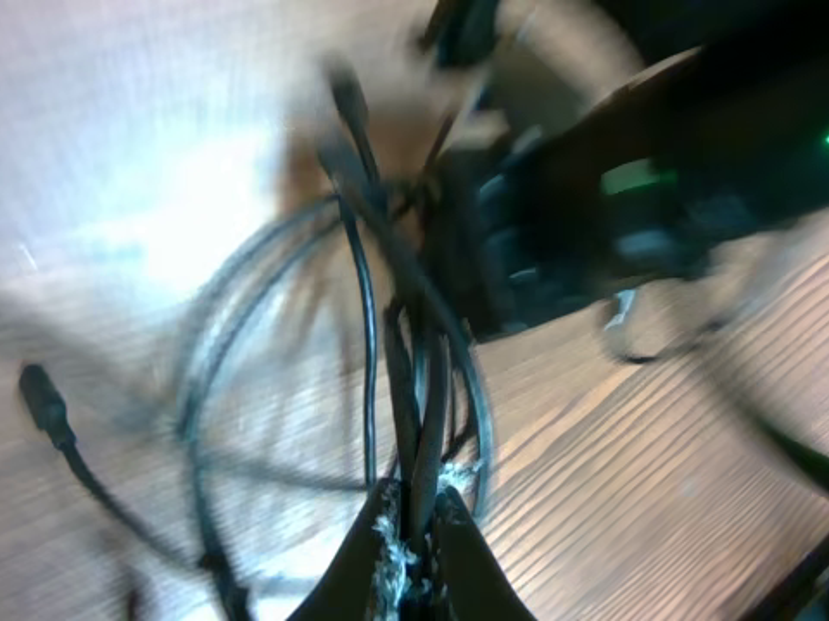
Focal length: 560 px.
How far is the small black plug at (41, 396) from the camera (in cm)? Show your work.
Actual size ≈ 3.3 cm
Edges: (26, 365), (66, 446)
Size in pixels = √((66 - 26)² + (446 - 365)²) = 90 px
Depth = focal length × actual size / size in pixels = 560 × 3.3 / 90 = 20.5 cm
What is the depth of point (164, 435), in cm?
22.3
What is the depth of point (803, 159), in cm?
12.9
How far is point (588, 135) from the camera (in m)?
0.174
